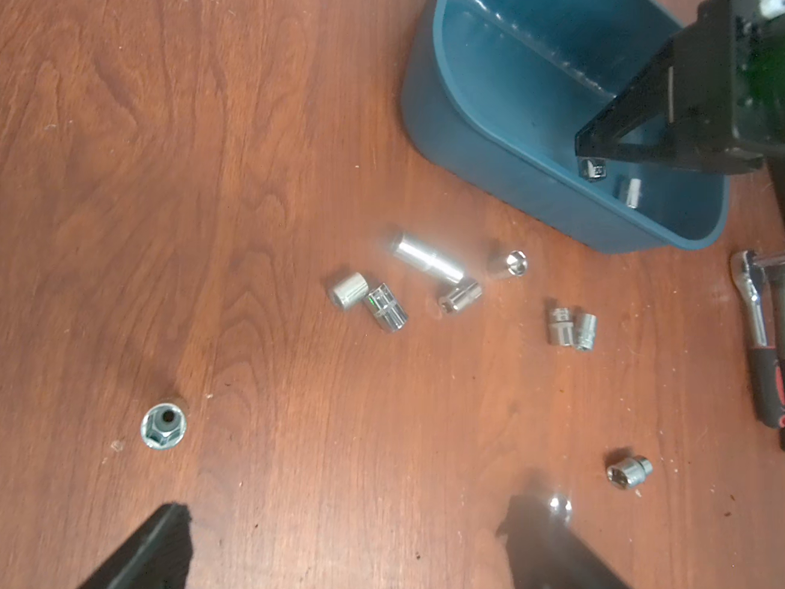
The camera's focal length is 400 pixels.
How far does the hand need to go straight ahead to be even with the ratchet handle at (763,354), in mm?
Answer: 228
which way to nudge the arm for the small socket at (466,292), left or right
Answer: right
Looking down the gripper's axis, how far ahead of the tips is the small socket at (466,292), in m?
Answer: 0.167
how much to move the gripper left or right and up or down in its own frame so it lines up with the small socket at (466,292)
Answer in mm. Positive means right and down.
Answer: 73, 37
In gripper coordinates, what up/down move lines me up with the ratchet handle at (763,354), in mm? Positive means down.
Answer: 130
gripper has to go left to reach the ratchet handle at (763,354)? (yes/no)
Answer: No
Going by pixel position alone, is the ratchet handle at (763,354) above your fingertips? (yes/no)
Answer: Yes
